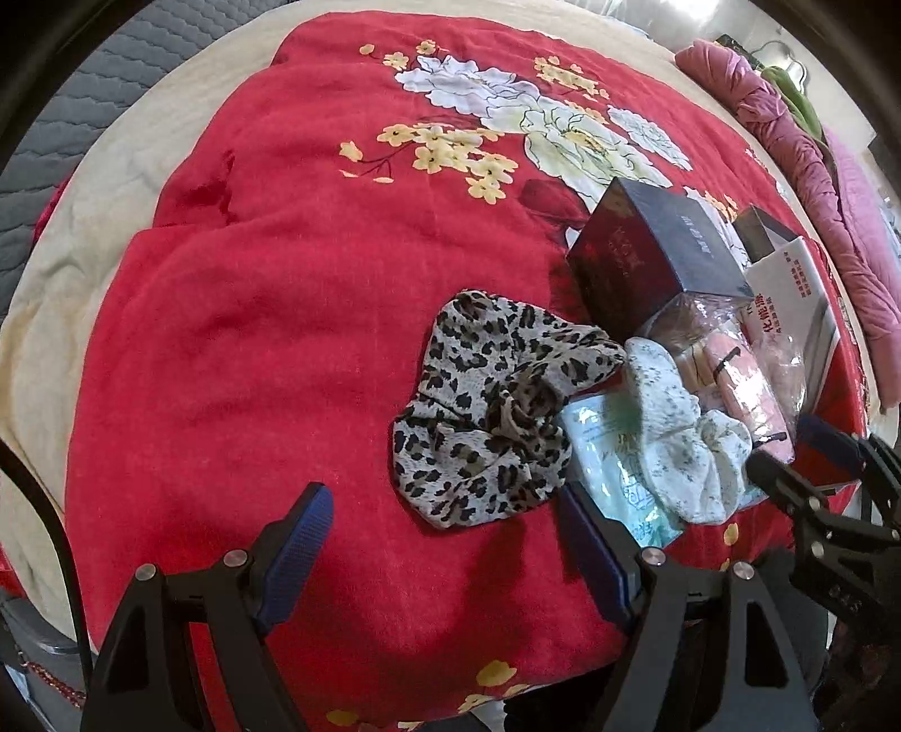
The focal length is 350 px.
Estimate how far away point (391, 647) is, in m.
0.109
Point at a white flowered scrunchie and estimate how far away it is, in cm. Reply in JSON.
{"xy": [682, 427], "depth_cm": 11.6}
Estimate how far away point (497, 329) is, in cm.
14.4
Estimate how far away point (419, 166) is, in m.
0.180
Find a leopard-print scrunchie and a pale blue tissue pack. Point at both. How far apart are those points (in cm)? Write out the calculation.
Leopard-print scrunchie: at (484, 410), depth ≈ 13.4 cm
Pale blue tissue pack: at (609, 456), depth ≈ 12.4 cm
Difference across the image ≈ 5.3 cm
Depth difference = 13.4 − 12.4 = 1.0 cm
Distance = √(difference across the image² + depth difference²) = √(5.3² + 1.0²) = 5.4 cm
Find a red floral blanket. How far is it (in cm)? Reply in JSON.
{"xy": [270, 337], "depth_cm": 13.6}
